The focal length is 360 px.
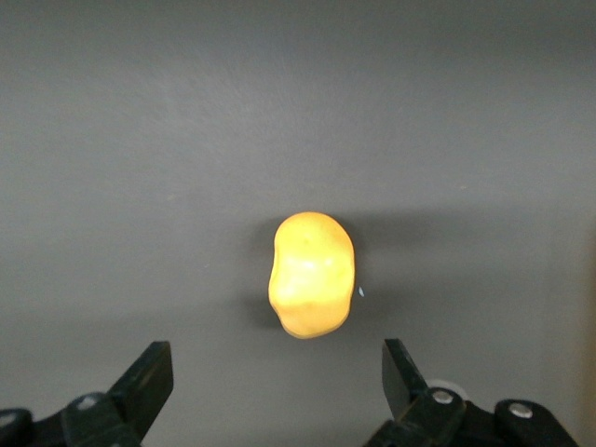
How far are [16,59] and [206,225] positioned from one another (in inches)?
7.25

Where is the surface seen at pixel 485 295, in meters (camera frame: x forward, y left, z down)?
(0.305, -0.157, 0.058)

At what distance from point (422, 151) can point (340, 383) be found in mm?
207

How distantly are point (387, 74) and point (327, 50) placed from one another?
5.0cm

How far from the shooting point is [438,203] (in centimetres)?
29.2

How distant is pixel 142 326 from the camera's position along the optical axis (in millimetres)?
299

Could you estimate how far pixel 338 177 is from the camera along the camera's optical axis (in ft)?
0.939

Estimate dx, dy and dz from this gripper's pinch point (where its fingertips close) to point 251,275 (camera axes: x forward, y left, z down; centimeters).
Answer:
(13.2, 3.0, -2.3)

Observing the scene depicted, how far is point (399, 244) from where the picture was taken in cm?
29.6

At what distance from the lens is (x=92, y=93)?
0.271m

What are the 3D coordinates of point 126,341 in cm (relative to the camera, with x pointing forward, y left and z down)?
(30.1, 14.7, 9.5)

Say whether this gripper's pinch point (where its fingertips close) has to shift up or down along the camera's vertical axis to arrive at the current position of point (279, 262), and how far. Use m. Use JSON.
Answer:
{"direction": "up", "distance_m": 0.038}

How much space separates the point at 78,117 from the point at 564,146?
383 millimetres

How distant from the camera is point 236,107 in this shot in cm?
27.6

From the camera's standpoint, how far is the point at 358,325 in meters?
0.306

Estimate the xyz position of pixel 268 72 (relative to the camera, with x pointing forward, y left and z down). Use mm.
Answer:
(273, 24, -118)

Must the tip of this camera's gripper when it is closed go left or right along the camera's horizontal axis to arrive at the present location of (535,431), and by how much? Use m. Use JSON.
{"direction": "right", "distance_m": 0.069}

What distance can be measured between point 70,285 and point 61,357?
0.064 meters

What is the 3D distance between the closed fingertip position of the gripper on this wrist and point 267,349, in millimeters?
149

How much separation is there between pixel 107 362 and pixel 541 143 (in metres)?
0.401

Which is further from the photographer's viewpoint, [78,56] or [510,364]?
[510,364]

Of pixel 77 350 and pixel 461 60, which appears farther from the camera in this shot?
pixel 77 350

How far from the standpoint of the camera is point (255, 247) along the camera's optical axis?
293 millimetres

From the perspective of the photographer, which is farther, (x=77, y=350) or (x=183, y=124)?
(x=77, y=350)

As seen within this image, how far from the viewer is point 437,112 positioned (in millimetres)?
281
